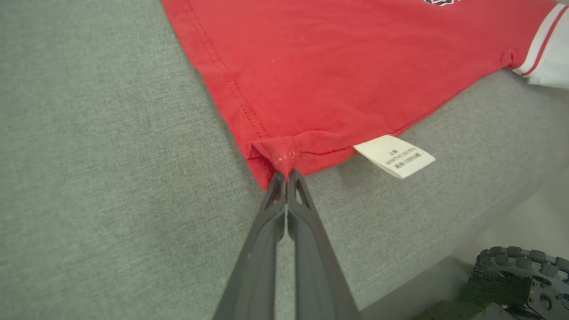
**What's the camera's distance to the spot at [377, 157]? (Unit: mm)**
124 millimetres.

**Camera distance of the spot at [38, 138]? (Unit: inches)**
4.2 inches.

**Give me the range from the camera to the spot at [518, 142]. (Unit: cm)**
18.1 centimetres.

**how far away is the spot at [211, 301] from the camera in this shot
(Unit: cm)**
10.3 centimetres.

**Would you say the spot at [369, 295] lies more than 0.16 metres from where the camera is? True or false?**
False.

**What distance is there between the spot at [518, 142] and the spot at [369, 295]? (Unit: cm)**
19.0 centimetres.

